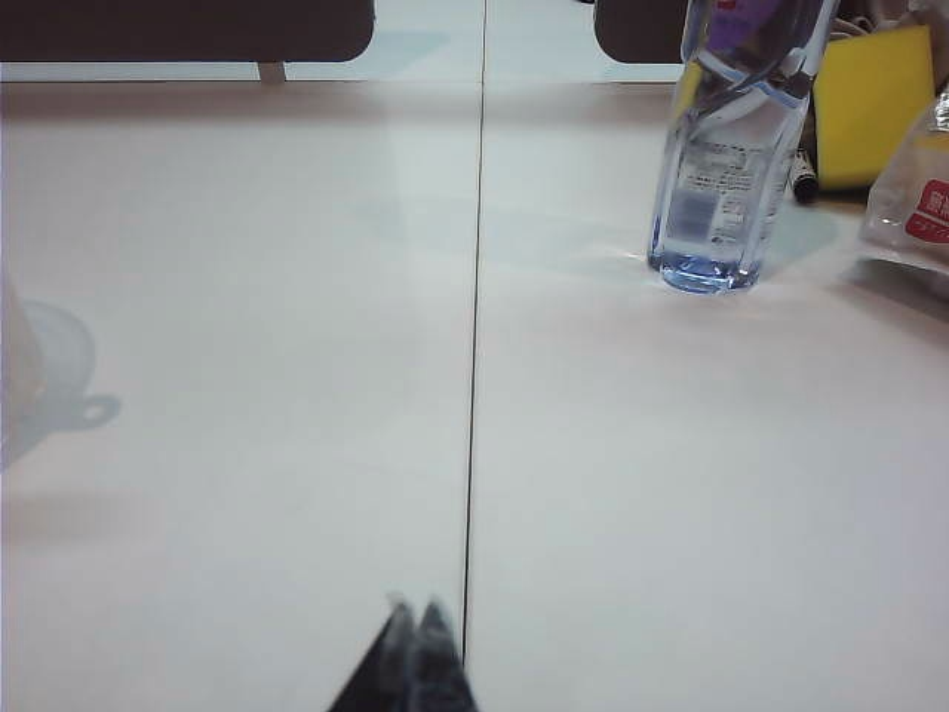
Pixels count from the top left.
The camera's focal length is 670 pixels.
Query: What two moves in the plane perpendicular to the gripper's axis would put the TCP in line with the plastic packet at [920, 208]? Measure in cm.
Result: Right: 22.6 centimetres, down: 3.6 centimetres
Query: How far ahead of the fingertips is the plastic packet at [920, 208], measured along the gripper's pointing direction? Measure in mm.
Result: 276 millimetres
